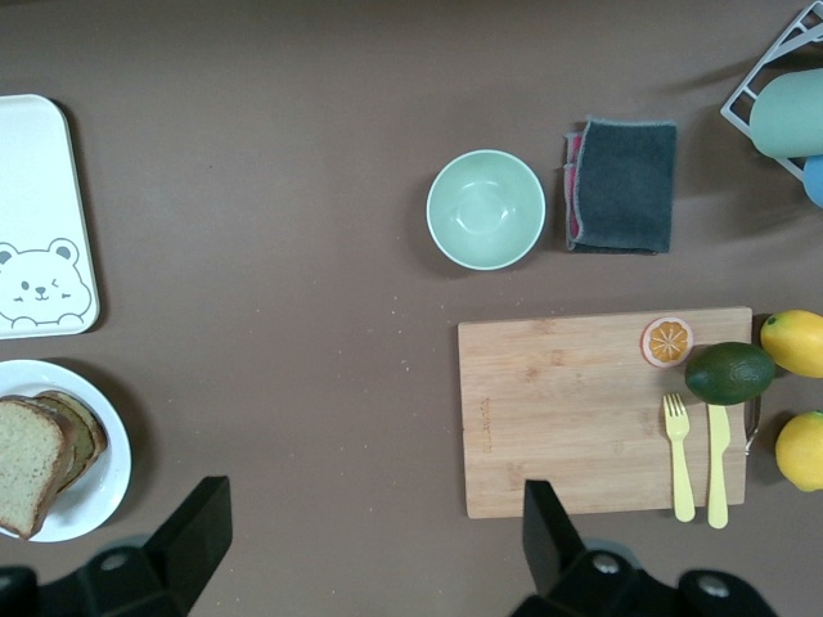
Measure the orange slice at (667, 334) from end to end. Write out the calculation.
True span ~ 5.7 cm
Endpoints: (667, 316), (667, 366)
Span in pixels = 366 - 316 = 50 px
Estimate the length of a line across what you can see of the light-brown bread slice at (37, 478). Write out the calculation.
True span ~ 14.7 cm
Endpoints: (37, 405), (37, 531)
Span in pixels = 531 - 405 = 126 px
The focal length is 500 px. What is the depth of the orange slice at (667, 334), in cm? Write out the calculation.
Distance from the camera = focal length * true span / span in pixels = 500 * 5.7 / 50 = 57.0 cm
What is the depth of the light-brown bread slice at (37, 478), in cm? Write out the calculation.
Distance from the camera = focal length * true span / span in pixels = 500 * 14.7 / 126 = 58.3 cm
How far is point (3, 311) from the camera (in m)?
0.58
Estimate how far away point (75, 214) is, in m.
0.56
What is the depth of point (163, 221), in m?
0.57
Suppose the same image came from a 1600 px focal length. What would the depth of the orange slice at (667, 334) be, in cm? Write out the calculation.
Distance from the camera = focal length * true span / span in pixels = 1600 * 5.7 / 50 = 182.4 cm
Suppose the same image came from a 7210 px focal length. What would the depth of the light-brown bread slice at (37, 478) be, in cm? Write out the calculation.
Distance from the camera = focal length * true span / span in pixels = 7210 * 14.7 / 126 = 841.2 cm
